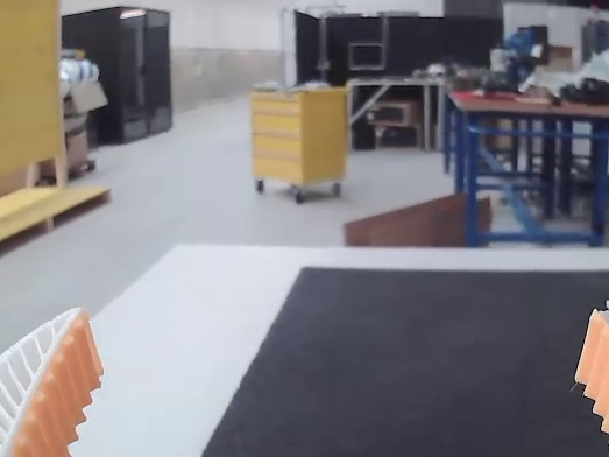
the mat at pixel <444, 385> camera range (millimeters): 629
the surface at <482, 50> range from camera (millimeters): 6489
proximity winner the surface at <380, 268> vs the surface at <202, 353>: surface at <202, 353>
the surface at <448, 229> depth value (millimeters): 2966
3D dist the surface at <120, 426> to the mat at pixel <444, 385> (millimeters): 330
